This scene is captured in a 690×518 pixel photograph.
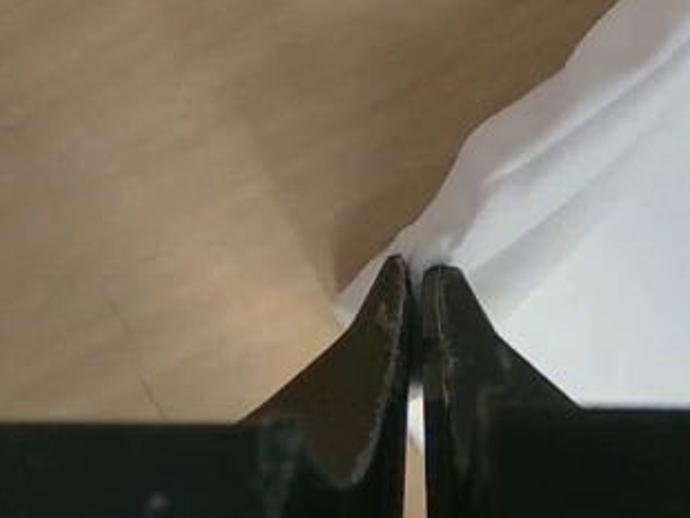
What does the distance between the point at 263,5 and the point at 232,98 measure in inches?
0.98

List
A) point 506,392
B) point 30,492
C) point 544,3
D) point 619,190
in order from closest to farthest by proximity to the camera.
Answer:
point 30,492 → point 506,392 → point 544,3 → point 619,190

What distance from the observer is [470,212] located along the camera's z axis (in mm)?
231

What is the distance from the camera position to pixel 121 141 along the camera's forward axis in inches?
8.78

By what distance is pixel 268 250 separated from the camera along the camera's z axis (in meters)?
0.239

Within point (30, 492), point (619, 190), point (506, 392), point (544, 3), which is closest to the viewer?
point (30, 492)

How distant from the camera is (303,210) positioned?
23.4 centimetres

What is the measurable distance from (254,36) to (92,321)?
90 millimetres

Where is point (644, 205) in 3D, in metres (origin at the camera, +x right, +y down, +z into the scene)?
(0.084, -0.015, 0.237)

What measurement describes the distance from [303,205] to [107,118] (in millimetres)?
53

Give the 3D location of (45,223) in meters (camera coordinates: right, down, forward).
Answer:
(-0.076, -0.010, 0.232)

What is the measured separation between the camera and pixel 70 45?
0.212m

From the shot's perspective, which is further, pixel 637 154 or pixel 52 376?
pixel 52 376

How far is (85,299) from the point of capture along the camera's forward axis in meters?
0.242

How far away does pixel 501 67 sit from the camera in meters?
0.220

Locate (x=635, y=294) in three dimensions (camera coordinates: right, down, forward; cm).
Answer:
(8.4, 1.0, 24.7)

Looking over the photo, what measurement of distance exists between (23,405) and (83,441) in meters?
0.235

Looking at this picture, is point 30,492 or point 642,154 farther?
point 642,154

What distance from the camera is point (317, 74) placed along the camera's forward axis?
218mm

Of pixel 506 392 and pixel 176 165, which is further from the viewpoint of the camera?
pixel 176 165

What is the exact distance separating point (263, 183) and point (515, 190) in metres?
0.066

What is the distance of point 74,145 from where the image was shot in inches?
8.78
